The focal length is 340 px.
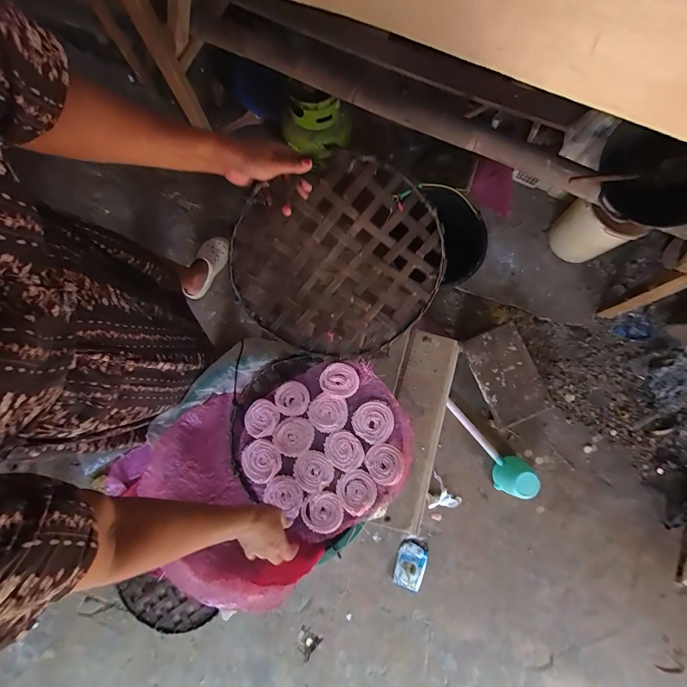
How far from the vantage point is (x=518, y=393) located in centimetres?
112.3

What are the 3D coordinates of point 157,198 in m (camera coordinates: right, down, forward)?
(-0.748, -0.583, 1.359)

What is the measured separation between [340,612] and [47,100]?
1402 mm

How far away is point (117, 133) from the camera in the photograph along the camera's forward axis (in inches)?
15.29

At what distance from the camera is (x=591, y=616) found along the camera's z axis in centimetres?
110.9

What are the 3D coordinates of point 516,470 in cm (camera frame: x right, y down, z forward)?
(56.3, 41.4, 109.8)

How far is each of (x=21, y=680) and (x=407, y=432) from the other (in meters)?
1.51

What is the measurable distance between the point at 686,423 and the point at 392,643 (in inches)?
50.96

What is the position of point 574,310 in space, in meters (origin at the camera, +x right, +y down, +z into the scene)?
(0.896, -0.128, 1.308)

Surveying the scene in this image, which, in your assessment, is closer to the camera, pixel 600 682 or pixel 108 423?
pixel 108 423

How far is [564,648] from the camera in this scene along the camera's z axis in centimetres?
109.1

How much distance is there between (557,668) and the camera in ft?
3.54

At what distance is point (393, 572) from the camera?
1124mm

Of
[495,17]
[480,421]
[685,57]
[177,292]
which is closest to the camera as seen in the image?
[685,57]

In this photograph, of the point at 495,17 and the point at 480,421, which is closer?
the point at 495,17

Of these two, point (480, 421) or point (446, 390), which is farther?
point (480, 421)

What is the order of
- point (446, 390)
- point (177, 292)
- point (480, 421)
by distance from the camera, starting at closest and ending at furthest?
point (177, 292) → point (446, 390) → point (480, 421)

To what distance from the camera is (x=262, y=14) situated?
109.7cm

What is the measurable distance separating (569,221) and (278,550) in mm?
1328

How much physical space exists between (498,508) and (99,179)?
1.94 m

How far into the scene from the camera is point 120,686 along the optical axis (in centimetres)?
108.8

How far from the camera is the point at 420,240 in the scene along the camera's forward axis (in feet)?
1.86

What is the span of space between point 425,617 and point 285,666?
472mm
